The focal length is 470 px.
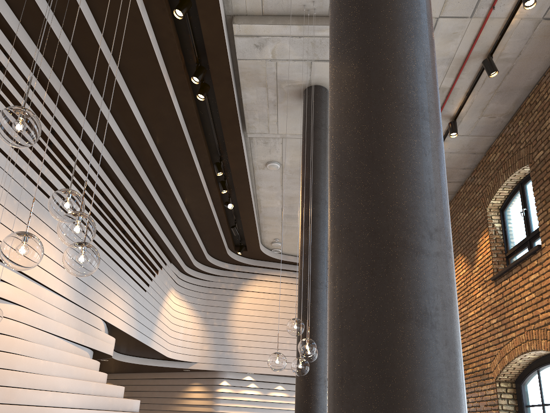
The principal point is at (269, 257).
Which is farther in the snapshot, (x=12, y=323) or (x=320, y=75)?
(x=320, y=75)

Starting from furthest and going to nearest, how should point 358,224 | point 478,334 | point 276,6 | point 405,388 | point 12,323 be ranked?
point 478,334, point 276,6, point 12,323, point 358,224, point 405,388

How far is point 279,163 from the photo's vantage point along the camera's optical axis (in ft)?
30.2

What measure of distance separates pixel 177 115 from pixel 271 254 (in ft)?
22.8

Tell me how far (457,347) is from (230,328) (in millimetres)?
12477

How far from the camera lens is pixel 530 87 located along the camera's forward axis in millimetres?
6888

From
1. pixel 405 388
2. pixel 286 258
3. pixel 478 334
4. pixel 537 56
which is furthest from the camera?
pixel 286 258

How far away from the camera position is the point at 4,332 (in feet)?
17.1

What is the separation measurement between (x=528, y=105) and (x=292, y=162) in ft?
13.2

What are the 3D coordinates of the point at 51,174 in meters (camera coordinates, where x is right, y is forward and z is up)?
(-2.78, 6.03, 1.06)

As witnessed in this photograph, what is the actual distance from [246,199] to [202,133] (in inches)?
96.7

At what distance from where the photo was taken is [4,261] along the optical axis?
196 cm

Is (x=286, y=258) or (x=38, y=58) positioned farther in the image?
(x=286, y=258)

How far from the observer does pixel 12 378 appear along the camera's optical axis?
17.2 ft

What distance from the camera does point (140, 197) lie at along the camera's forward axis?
362 inches

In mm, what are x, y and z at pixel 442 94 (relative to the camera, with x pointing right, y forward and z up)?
(2592, 7104, 2449)

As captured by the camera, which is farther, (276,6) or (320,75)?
(320,75)

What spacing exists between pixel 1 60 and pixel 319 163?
12.7 ft

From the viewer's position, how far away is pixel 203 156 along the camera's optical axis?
870cm

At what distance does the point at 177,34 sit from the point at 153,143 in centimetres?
220

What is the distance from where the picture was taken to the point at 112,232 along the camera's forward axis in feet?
26.8

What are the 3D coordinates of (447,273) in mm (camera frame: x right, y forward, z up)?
(495, 1314, -45)

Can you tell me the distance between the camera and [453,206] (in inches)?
401
